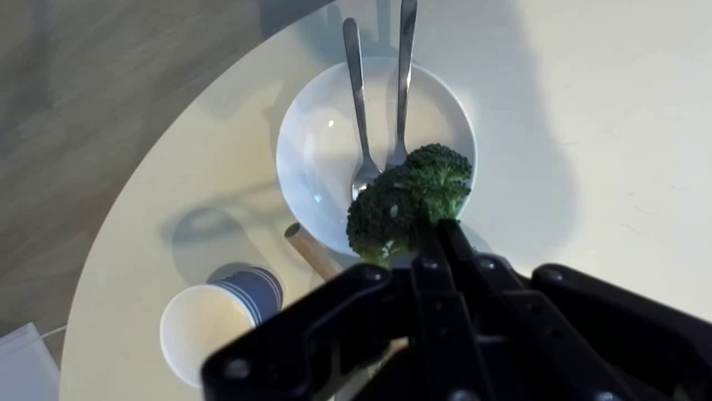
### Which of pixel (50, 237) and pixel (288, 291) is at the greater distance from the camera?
pixel (50, 237)

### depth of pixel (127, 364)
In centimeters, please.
47.7 centimetres

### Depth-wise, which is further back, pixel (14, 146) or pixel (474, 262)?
pixel (14, 146)

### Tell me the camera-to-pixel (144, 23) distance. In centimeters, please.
112.5 centimetres

